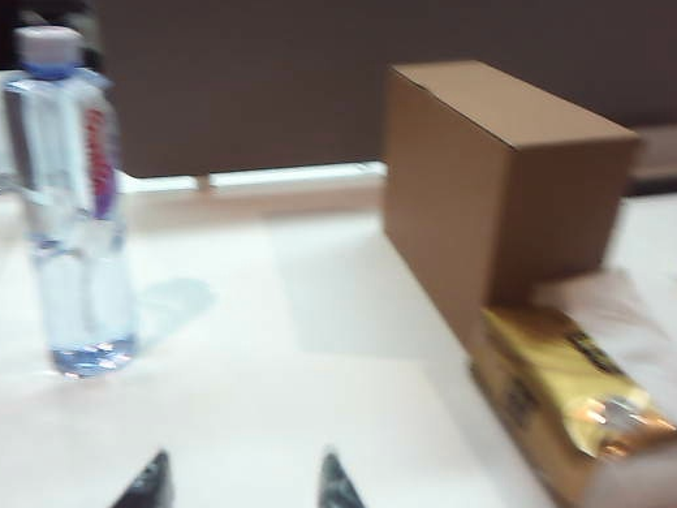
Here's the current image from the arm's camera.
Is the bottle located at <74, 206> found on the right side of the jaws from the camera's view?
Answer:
No
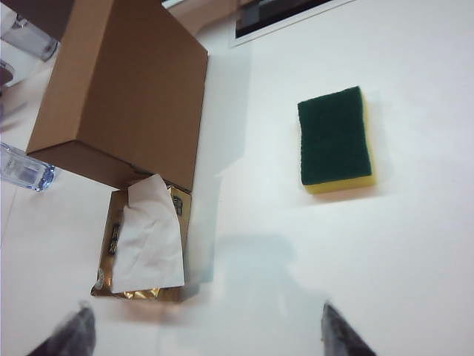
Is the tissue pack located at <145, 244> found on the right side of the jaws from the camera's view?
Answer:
No
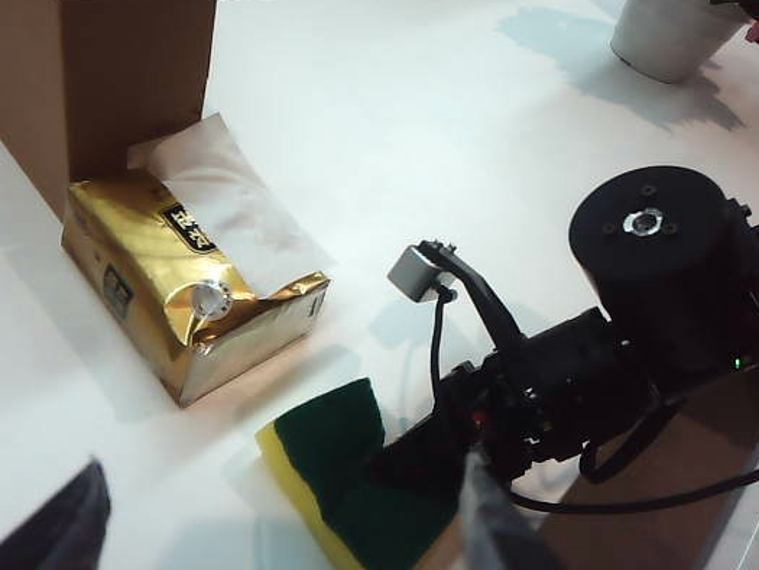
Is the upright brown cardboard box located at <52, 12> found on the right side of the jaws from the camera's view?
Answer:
No
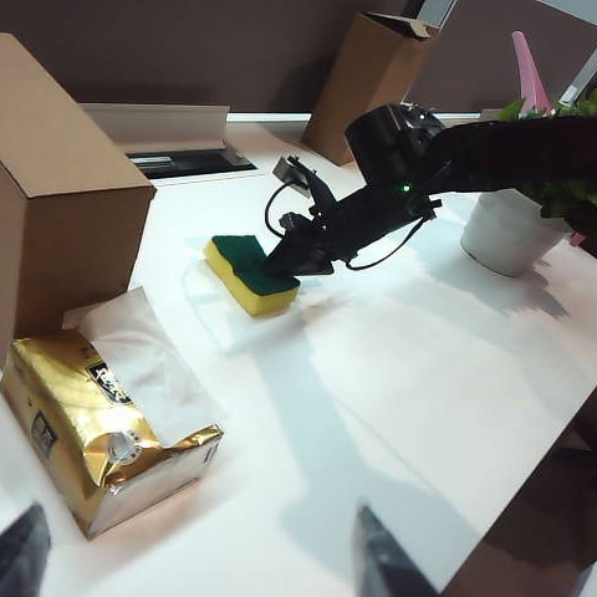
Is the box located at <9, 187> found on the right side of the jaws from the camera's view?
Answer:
No
